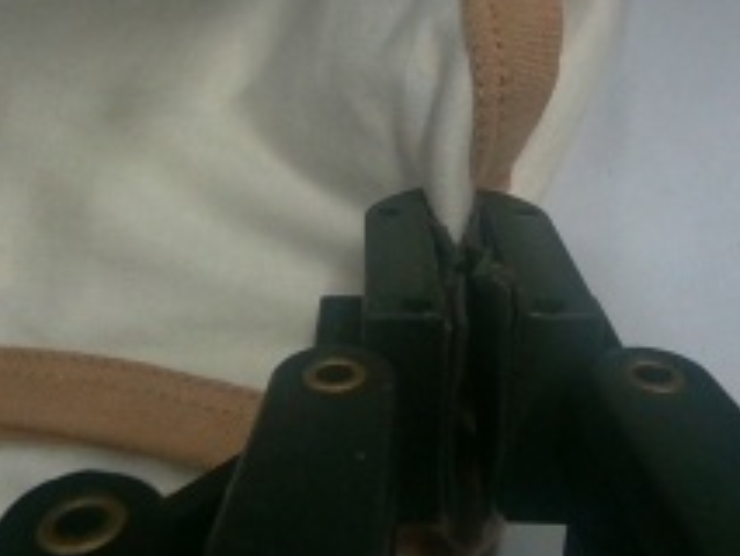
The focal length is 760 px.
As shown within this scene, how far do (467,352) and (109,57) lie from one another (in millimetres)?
94

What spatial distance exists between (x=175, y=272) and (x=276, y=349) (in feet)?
0.067

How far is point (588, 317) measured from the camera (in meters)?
0.076

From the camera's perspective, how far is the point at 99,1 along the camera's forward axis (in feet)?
0.488

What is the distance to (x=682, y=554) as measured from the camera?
5.4 centimetres

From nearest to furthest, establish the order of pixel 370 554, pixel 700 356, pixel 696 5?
1. pixel 370 554
2. pixel 700 356
3. pixel 696 5

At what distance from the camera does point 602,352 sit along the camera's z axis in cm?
7.5

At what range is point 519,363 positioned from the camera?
77mm

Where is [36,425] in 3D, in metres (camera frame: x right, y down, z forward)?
(-0.043, 0.019, 0.099)

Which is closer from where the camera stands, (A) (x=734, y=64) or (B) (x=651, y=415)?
(B) (x=651, y=415)

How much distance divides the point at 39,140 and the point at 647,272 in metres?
0.102

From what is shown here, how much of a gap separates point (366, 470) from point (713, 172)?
0.084m

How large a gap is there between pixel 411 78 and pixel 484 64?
0.011 m

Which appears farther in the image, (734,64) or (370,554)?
(734,64)

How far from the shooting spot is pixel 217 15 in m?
0.141

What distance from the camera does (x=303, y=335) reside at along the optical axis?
0.332 ft

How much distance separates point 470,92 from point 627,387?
5.5 centimetres

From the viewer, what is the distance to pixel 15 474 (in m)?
0.098

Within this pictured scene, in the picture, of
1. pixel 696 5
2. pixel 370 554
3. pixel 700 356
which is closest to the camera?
pixel 370 554

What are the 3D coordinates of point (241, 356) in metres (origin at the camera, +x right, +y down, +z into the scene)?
(-0.017, 0.010, 0.102)

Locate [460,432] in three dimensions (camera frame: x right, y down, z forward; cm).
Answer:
(1.0, 1.7, 8.6)

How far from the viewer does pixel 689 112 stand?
0.121 meters
